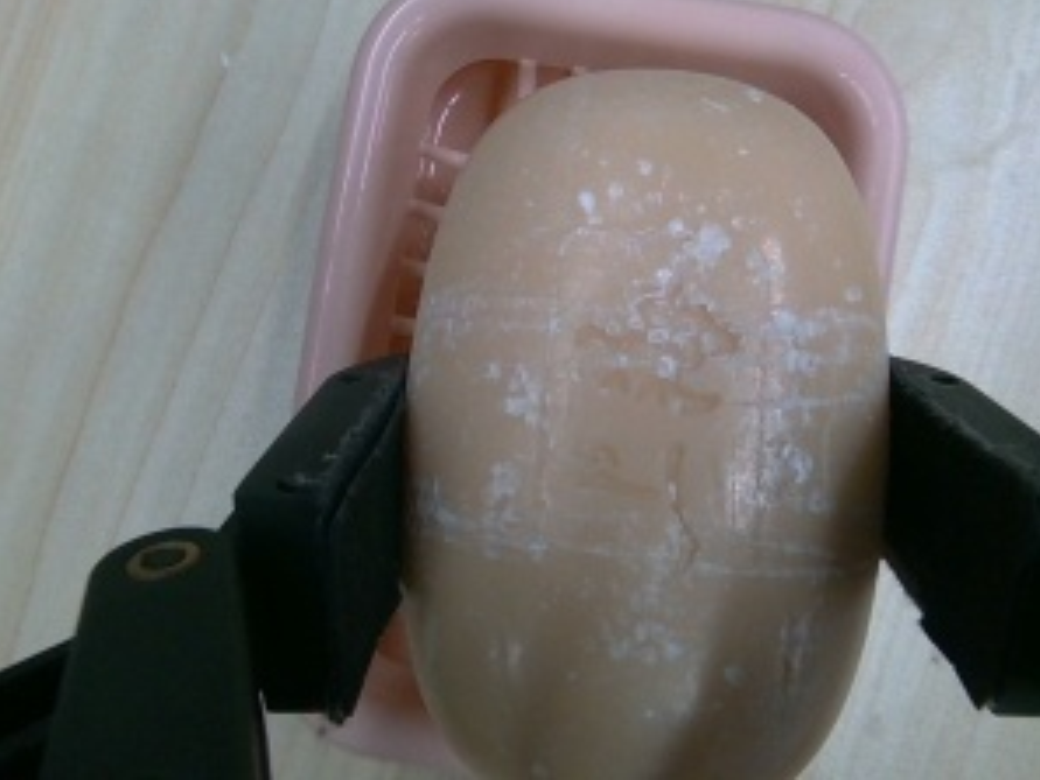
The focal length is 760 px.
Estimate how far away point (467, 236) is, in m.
0.08
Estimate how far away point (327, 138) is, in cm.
14.5
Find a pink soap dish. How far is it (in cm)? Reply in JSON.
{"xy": [484, 33], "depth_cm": 12.3}
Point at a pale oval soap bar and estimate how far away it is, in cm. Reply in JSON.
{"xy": [646, 421], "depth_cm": 7.4}
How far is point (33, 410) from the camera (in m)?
0.15
